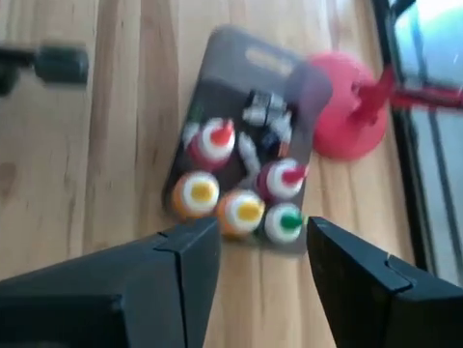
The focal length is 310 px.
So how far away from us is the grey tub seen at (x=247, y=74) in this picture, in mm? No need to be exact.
356
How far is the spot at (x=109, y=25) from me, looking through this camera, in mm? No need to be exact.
340
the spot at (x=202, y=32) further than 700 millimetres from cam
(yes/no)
No.
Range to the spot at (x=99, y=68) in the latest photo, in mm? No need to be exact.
326
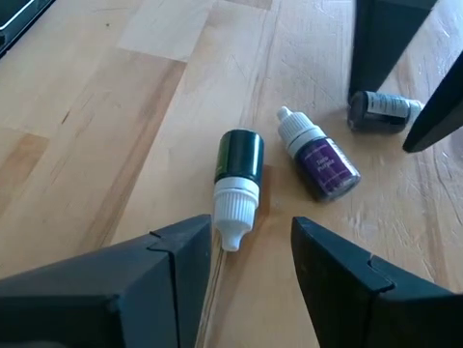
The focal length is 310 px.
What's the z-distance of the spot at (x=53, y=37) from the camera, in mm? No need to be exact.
177
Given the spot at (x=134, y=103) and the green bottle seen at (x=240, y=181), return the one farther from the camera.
spot at (x=134, y=103)
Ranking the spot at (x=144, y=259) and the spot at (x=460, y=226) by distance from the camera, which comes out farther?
spot at (x=460, y=226)
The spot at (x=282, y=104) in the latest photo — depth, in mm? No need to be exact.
168
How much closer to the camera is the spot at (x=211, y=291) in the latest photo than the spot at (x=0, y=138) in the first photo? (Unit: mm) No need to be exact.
167
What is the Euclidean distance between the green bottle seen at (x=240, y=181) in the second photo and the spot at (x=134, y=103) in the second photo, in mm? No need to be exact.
74
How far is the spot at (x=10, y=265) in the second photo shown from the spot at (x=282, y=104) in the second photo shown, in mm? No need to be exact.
140
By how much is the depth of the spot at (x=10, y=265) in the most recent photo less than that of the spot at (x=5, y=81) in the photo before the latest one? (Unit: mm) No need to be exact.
120
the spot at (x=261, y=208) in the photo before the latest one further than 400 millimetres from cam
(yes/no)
No.
